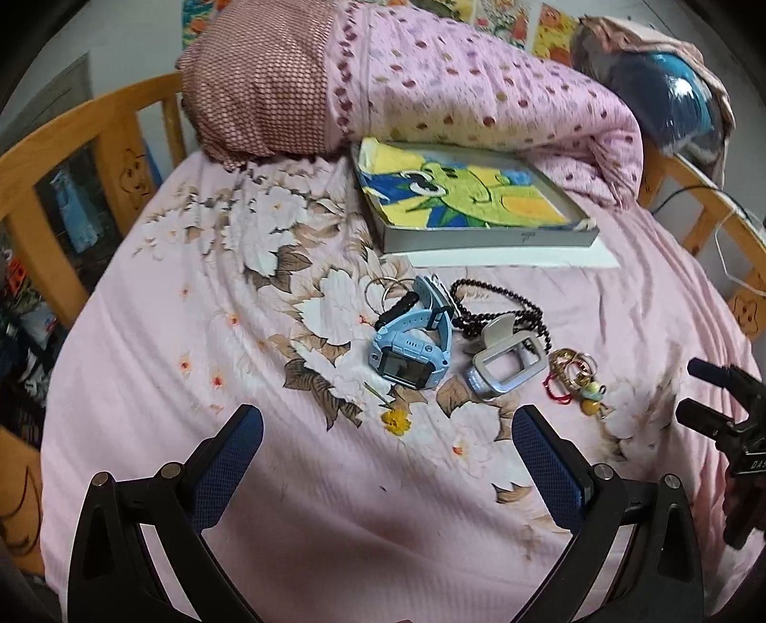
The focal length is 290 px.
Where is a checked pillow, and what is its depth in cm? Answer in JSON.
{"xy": [258, 91], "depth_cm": 30.5}
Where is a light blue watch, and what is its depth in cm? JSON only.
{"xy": [412, 351], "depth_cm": 19.3}
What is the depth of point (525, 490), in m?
0.16
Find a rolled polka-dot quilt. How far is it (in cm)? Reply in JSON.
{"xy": [479, 96], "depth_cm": 33.8}
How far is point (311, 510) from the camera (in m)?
0.15
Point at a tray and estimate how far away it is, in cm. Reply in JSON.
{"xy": [479, 236], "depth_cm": 31.1}
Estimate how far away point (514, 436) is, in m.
0.10
